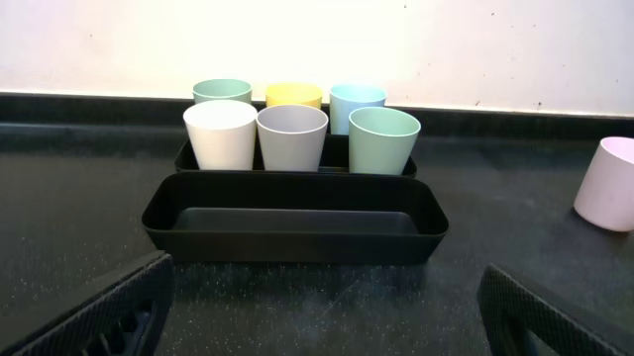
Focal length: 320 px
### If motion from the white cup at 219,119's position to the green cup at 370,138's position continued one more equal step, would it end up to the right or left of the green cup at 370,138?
right

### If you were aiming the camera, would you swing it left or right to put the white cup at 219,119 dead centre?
left

